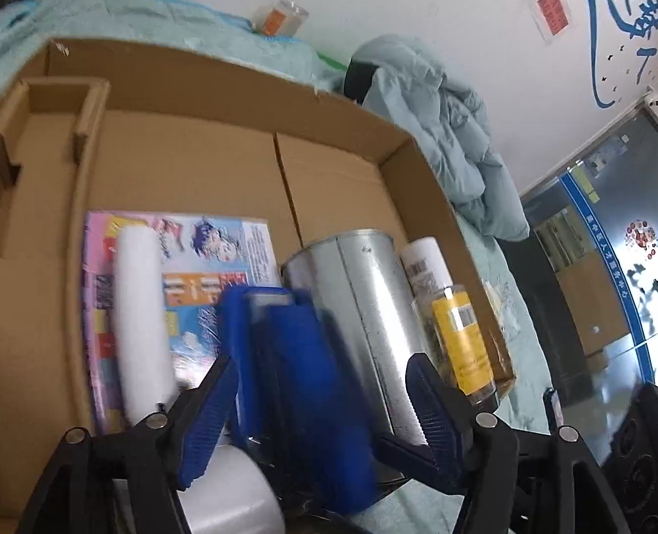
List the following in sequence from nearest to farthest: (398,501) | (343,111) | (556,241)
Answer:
(398,501) < (343,111) < (556,241)

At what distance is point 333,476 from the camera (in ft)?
0.455

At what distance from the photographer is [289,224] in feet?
1.002

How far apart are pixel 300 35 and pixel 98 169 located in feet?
2.523

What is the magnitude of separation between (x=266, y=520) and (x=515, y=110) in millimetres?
1774

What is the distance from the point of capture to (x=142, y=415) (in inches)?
3.80

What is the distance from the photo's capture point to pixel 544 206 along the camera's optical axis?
218.0 cm

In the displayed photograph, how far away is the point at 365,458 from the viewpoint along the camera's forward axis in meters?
0.151

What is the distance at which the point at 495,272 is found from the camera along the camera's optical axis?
63.1 cm

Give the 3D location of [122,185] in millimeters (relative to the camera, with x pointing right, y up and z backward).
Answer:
(-175, 71, -212)

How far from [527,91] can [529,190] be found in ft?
4.629

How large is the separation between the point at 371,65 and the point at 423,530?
74.3 centimetres

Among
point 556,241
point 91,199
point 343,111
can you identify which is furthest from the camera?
point 556,241

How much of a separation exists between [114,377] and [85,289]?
0.174ft

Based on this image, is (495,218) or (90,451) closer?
(90,451)

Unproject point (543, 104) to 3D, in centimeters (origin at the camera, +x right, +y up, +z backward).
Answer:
(119.2, 91.0, -120.8)

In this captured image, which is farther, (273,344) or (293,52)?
(293,52)

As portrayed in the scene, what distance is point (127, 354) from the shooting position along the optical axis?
106 millimetres

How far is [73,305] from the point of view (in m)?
0.107

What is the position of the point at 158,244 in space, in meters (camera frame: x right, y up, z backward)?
(-0.090, 0.013, -0.145)

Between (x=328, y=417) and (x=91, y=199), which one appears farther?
(x=91, y=199)

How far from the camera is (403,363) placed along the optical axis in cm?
18.9

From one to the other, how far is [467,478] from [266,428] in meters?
0.125
